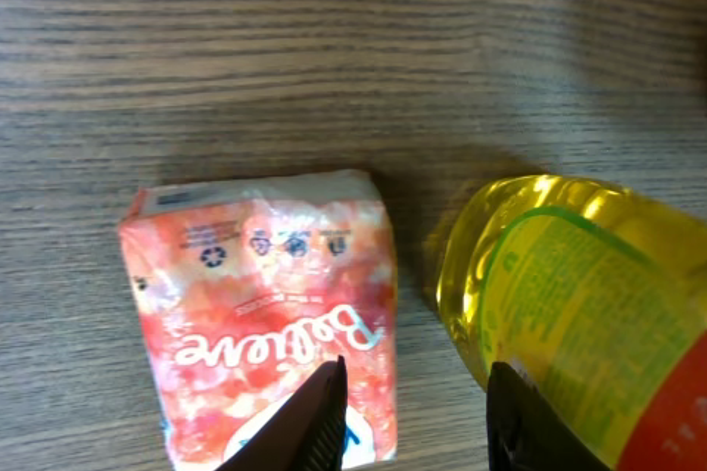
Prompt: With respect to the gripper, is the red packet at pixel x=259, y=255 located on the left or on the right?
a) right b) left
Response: b) left

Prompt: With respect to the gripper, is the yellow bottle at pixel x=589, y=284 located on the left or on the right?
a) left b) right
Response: b) right

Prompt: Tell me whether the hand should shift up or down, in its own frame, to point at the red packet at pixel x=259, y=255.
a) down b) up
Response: b) up

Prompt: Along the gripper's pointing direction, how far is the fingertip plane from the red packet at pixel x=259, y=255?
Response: 1.3 centimetres

